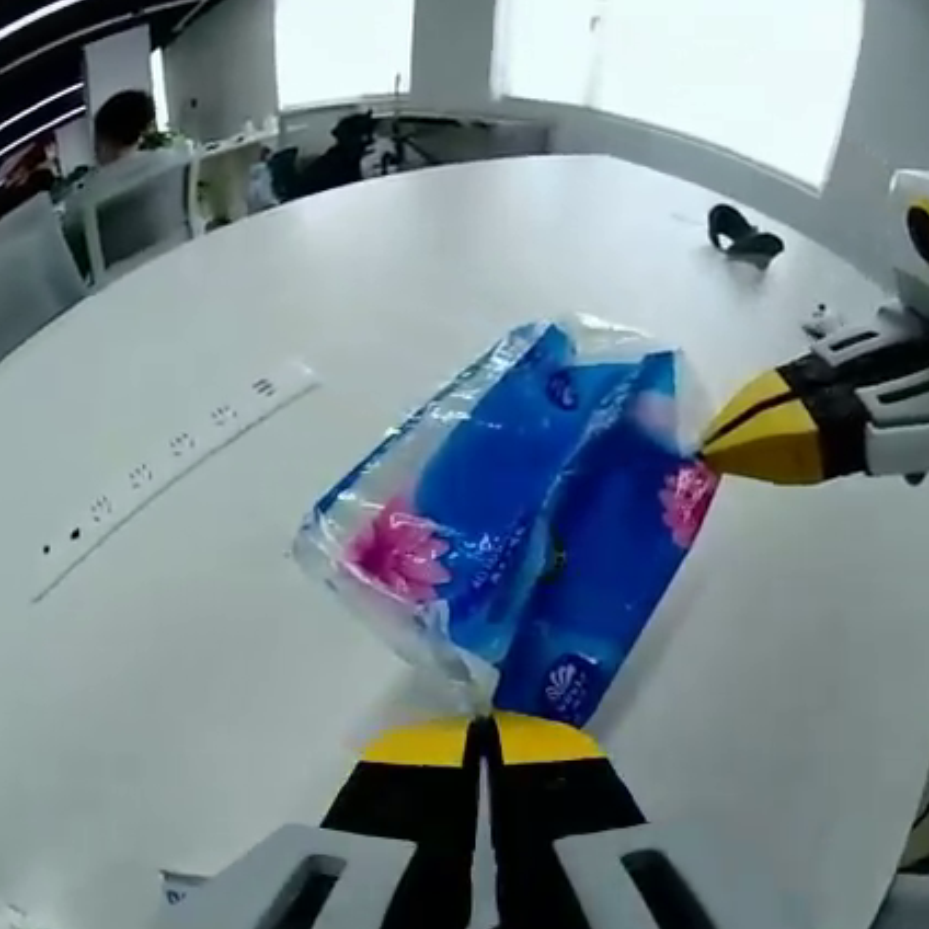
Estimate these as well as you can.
<question>Which way, left or right, should the white power strip at (176, 467) be dragged across the image to reach the blue tissue pack at (511, 529)?</question>
<answer>right</answer>
<question>Is the blue tissue pack at (511, 529) less than 0.05 meters wide? (yes/no)</question>
<answer>no</answer>
<question>The blue tissue pack at (511, 529) is the target. Does the white power strip at (176, 467) need to go farther from the camera or closer to it to reach it? Answer with one word.</question>
<answer>closer</answer>
